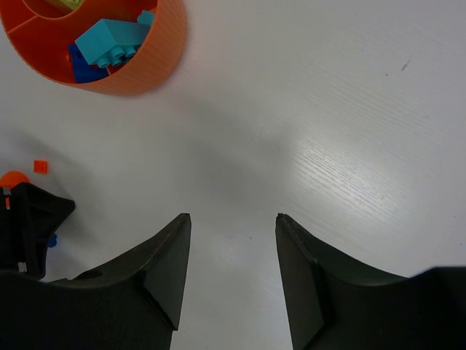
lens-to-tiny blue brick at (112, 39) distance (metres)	0.207
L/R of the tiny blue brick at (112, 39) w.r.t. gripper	left
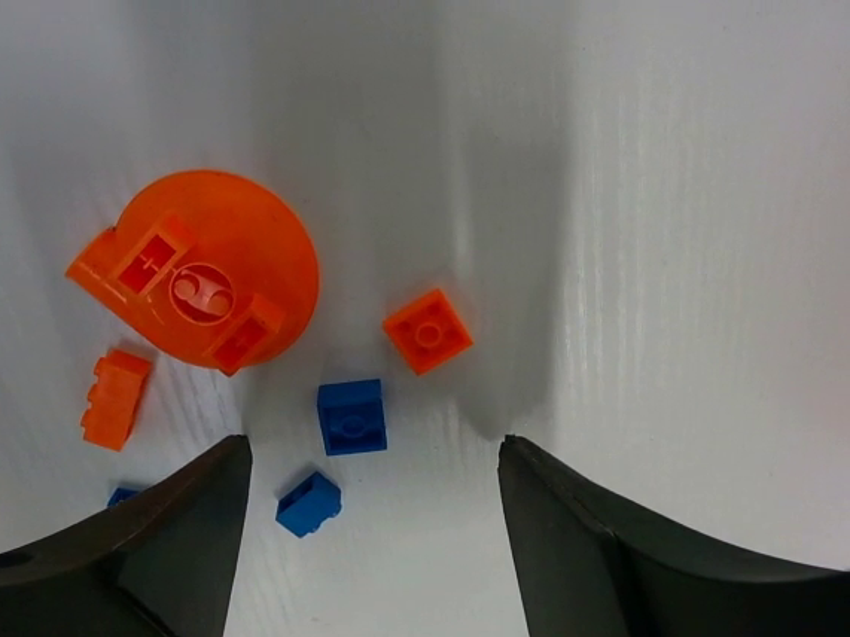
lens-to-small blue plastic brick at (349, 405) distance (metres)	0.142
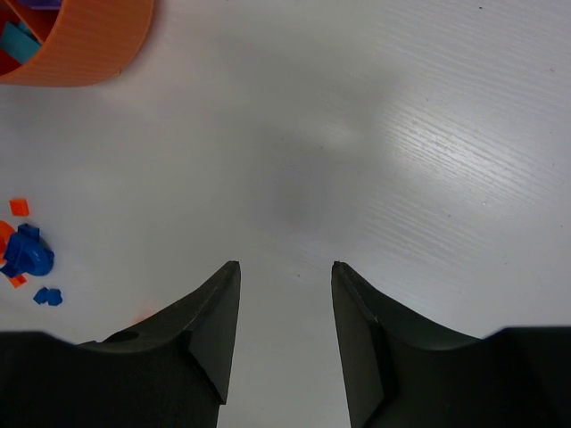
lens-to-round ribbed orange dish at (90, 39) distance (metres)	0.205
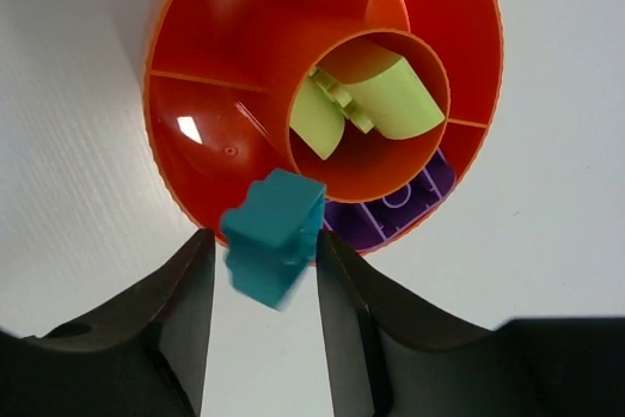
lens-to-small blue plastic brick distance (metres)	0.135
